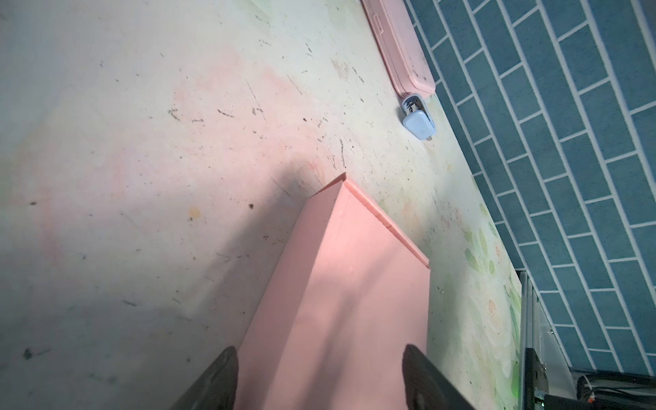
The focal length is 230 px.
gripper approach distance the pink case at column 408, row 70	0.311 m
the pink case at column 408, row 70 lateral side relative to the gripper	right
Up/down to aim the fingers at the pink case at column 408, row 70 (camera frame)	up
